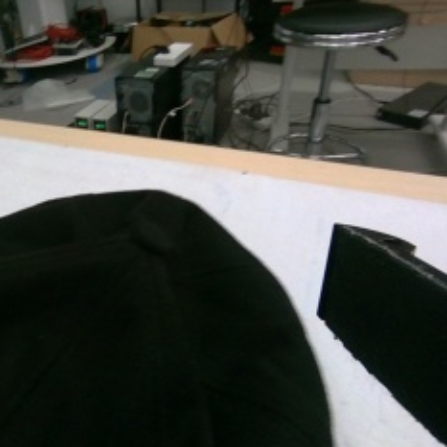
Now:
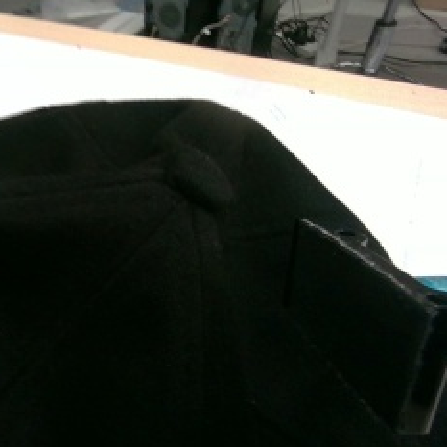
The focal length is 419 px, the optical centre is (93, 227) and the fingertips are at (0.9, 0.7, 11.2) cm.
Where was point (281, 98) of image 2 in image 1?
[222, 179]
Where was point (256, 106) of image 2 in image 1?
[203, 186]
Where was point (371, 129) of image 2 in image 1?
[289, 198]
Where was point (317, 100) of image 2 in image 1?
[249, 179]
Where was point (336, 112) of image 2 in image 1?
[264, 187]
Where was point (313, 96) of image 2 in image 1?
[246, 176]
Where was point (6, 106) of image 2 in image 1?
[14, 196]
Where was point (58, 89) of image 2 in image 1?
[53, 180]
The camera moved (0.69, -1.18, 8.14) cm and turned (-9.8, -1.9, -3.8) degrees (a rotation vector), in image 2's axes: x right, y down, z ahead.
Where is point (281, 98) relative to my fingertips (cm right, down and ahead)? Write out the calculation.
In image 1: (222, 179)
Lens distortion: small
Without the rotation = (222, 179) rotated by (9.8, 1.9, 3.8) degrees = (248, 113)
Disparity in x = 248 - 281 = -33 px
Pixels from centre = 248 - 93 = 155 px
Depth = (focal length × move right - pixels from centre × move ahead) / disparity = (419 × 0.69 - 155 × 8.14) / (-33) = (289.11 - 1261.7) / (-33) = -972.59 / (-33) = 29.5 cm
Right of the camera = (x - centre x) × depth / focal length = (281 - 93) × 29.5 / 419 = 13.2 cm
Down from the camera = (y - centre y) × depth / focal length = (98 - 227) × 29.5 / 419 = -9.1 cm
From the fingertips = (right, down, depth) - fingertips = (13.2, -9.1, 29.5) - (0.9, 0.7, 11.2) = (12.3, -9.8, 18.3) cm
Between the fingers? no
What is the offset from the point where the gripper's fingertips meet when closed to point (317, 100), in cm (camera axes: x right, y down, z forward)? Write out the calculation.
In image 1: (249, 179)
Lens distortion: small
Without the rotation = (249, 179) rotated by (9.8, 1.9, 3.8) degrees = (276, 115)
Disparity in x = 276 - 317 = -41 px
Pixels from centre = 276 - 93 = 183 px
Depth = (focal length × move right - pixels from centre × move ahead) / disparity = (419 × 0.69 - 183 × 8.14) / (-41) = (289.11 - 1489.62) / (-41) = -1200.51 / (-41) = 29.3 cm
Right of the camera ≈ 15.8 cm
Down from the camera ≈ -9.0 cm
From the fingertips = (right, down, depth) - fingertips = (15.8, -9.0, 29.3) - (0.9, 0.7, 11.2) = (14.9, -9.7, 18.1) cm
Between the fingers? no
